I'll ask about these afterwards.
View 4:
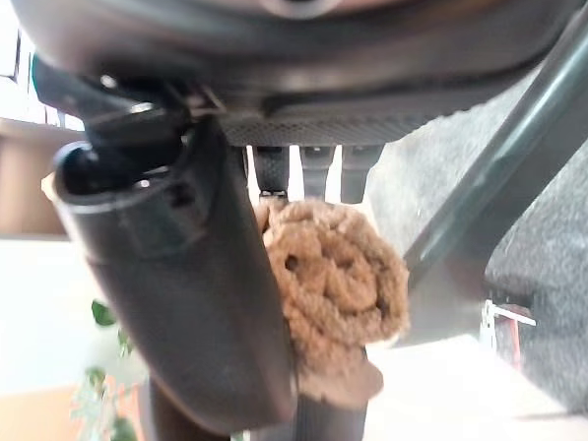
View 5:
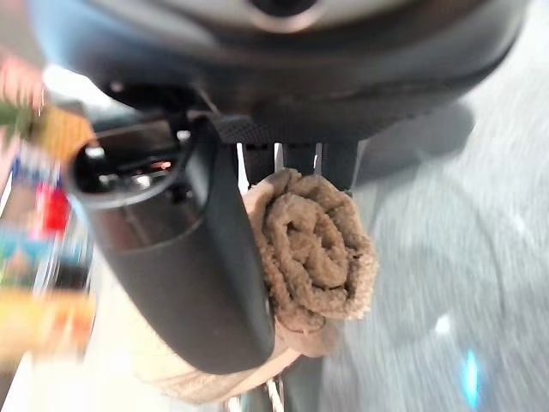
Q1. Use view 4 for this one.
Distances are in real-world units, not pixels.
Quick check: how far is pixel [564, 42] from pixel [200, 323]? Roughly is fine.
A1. 369 millimetres

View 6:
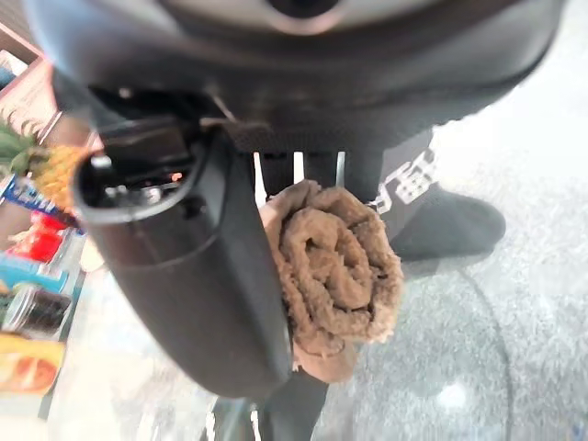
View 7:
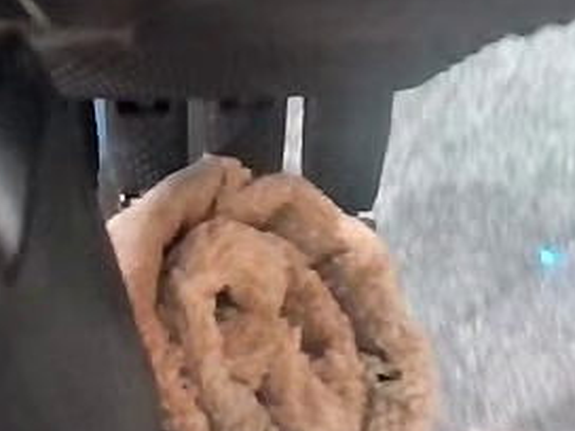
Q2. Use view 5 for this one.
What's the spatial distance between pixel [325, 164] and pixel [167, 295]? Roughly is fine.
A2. 76 millimetres

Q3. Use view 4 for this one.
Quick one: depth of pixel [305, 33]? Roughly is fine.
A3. 44 millimetres

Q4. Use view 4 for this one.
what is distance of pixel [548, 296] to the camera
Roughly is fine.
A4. 543 millimetres

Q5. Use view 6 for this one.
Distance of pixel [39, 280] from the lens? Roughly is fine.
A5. 558 millimetres

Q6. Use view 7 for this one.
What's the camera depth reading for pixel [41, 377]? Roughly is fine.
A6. 62 millimetres

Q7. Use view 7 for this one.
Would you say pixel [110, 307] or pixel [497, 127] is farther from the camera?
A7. pixel [497, 127]

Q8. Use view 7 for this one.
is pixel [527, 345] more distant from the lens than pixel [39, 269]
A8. yes

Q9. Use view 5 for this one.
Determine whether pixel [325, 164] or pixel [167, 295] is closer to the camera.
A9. pixel [167, 295]

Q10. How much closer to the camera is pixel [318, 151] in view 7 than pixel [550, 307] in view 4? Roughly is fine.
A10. 428 millimetres

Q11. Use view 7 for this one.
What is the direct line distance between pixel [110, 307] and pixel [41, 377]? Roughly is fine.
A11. 13 millimetres

